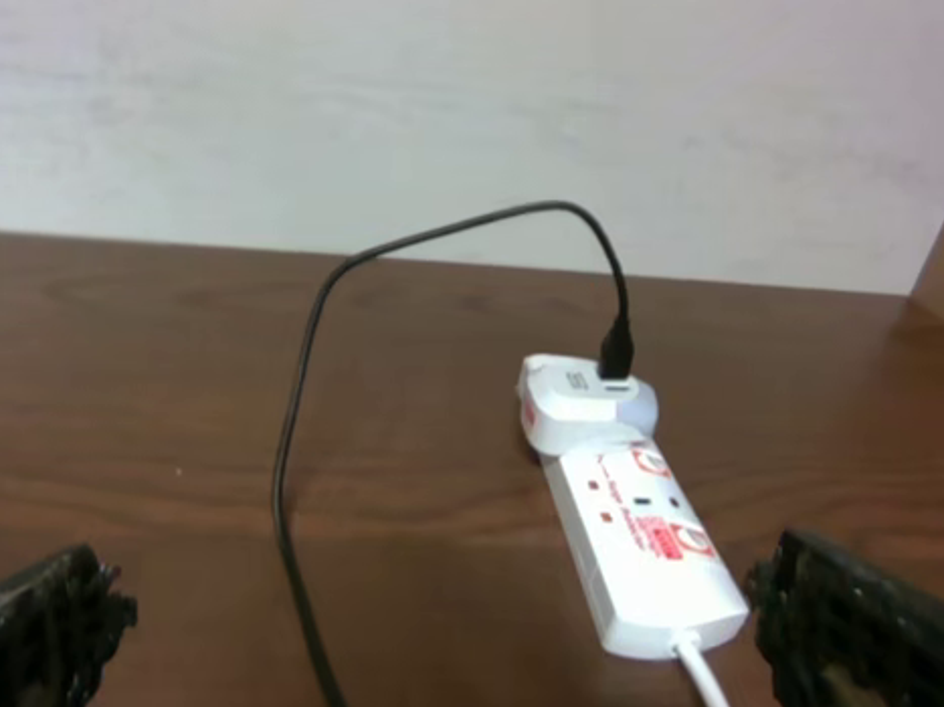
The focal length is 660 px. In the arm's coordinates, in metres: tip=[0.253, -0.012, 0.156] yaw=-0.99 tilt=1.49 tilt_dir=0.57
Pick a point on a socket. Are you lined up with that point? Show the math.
Socket: pixel (641, 536)
Going straight down, the gripper lands: below the image
Error right in the image ~ 0.111 m
Error up in the image ~ 0.160 m
Image right, in the arm's axes = (cos(yaw), sin(yaw)) = (cos(-0.99), sin(-0.99)) = (0.549, -0.836)
Image up, in the arm's axes = (-sin(yaw), cos(yaw)) = (0.836, 0.549)
Move = error right * image right + error up * image up = 0.111 * (0.549, -0.836) + 0.160 * (0.836, 0.549) = (0.195, -0.005) m
New position = tip + move = (0.253, -0.012) + (0.195, -0.005) = (0.448, -0.017) m
Length of the move = sqrt(0.195**2 + (-0.005)**2) = 0.195 m
Lined up (within 0.02 m)? 0.195 >= 0.02, so no
